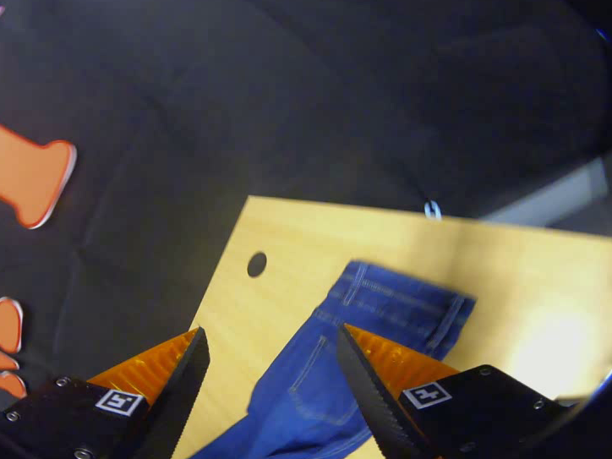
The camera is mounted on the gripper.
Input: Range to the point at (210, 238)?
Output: Estimated at 62.1 centimeters.
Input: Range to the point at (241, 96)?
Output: Estimated at 50.6 centimeters.
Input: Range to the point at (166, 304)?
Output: Estimated at 55.8 centimeters.
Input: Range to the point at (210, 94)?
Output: Estimated at 49.2 centimeters.
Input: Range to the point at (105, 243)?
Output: Estimated at 43.1 centimeters.
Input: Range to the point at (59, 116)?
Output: Estimated at 30.1 centimeters.
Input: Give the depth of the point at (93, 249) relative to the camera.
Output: The camera is 41.1 centimeters from the point at (93, 249).
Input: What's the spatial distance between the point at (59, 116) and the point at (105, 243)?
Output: Around 31.1 centimeters, point to point.
